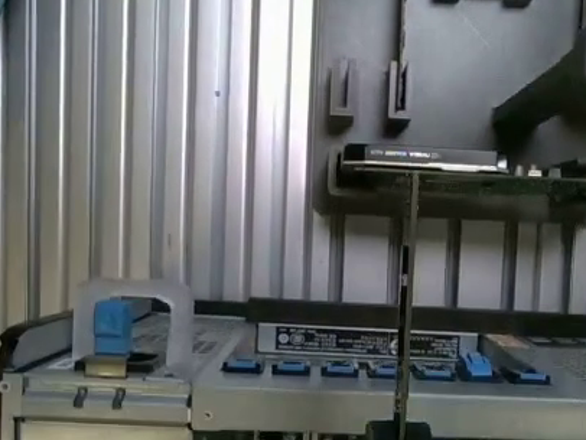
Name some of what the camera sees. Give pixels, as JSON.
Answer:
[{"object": "ram", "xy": [406, 297]}]

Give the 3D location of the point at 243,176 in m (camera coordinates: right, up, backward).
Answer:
(-0.032, 0.028, -0.387)

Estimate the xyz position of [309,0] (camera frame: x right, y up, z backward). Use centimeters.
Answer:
(1.2, 14.4, -38.8)

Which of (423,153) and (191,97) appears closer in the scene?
(423,153)

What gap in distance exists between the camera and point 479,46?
1.224 ft

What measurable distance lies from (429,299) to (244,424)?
20.2cm

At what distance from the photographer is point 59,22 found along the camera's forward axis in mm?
396

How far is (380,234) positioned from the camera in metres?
0.38

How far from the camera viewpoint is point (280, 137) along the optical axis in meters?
0.39

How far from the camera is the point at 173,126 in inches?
15.32

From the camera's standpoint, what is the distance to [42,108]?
0.39 meters

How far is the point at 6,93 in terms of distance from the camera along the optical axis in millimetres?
395

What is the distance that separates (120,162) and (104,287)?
15.7 cm

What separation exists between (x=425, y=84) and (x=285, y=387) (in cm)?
23.9

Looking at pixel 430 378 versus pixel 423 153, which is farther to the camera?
pixel 423 153

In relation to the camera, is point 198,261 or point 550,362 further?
point 198,261

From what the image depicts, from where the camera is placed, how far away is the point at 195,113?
389mm
